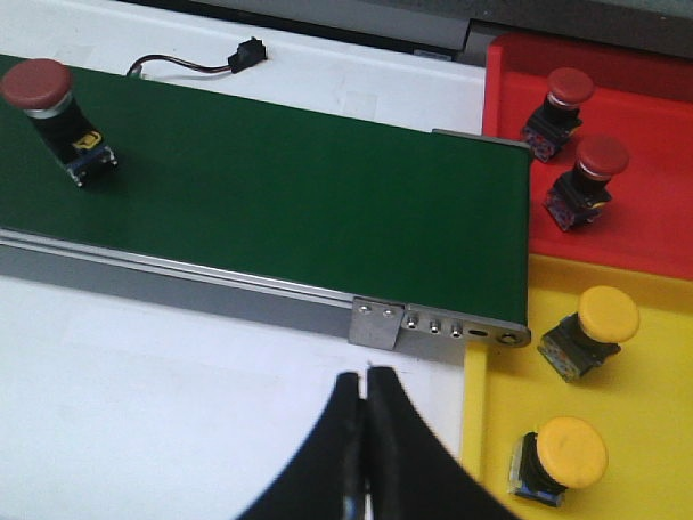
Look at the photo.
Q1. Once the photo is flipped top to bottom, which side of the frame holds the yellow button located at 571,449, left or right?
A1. right

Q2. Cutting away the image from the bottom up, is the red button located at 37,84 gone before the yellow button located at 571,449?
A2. no

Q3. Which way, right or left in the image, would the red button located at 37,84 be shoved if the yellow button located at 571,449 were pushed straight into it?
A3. left

